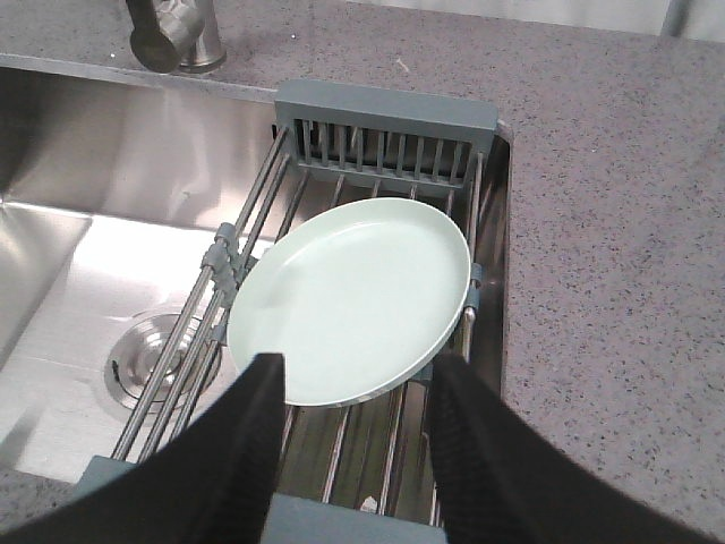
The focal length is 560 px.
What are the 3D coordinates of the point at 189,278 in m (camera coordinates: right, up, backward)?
(-0.181, -0.030, -0.586)

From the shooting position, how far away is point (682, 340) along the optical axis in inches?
12.20

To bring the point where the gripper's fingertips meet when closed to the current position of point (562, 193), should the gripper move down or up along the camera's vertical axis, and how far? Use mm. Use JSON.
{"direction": "up", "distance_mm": 69}

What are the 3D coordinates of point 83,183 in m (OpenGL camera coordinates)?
(-0.300, 0.071, -0.603)

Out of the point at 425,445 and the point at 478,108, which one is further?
the point at 478,108

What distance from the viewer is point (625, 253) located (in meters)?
0.349

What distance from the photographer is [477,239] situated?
16.08 inches

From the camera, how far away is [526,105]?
453 millimetres

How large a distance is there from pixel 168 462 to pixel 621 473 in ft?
0.816

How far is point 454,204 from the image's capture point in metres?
0.479

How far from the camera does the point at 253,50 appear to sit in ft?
1.677

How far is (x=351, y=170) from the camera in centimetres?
49.2

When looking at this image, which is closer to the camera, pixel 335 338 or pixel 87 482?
pixel 87 482

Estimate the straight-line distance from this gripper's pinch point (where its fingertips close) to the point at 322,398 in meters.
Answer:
0.209

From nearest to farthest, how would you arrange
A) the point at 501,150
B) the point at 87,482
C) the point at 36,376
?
the point at 87,482
the point at 501,150
the point at 36,376

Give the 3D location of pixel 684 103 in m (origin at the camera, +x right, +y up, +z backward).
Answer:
(0.258, 0.117, -0.451)

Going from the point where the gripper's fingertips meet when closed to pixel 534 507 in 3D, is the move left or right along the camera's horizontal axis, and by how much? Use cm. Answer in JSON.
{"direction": "right", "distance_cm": 2.0}

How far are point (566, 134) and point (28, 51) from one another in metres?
0.477

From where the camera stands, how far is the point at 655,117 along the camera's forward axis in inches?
17.27

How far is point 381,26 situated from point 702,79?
28.4cm

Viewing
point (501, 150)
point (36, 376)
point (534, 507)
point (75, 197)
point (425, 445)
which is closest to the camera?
point (534, 507)

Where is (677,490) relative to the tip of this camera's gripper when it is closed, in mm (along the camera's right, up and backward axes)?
(144, -81, -136)

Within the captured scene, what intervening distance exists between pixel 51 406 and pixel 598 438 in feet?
1.482

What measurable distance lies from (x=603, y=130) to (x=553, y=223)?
11.4 cm

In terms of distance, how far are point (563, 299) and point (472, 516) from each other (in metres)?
0.258

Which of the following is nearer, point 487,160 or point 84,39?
point 487,160

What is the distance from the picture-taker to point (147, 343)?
0.535 m
